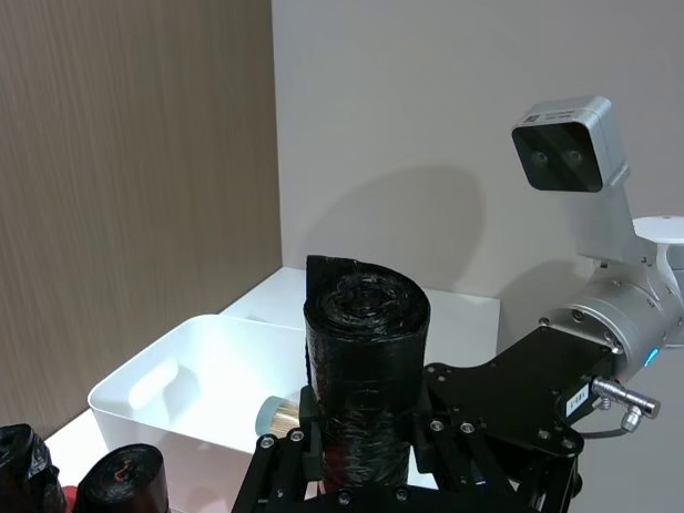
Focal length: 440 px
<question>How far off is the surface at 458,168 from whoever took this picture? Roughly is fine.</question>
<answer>32 in</answer>
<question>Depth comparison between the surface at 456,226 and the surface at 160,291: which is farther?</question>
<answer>the surface at 456,226</answer>
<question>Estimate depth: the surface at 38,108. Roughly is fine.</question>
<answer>18 in</answer>
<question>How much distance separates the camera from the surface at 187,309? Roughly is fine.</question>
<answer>29 in</answer>
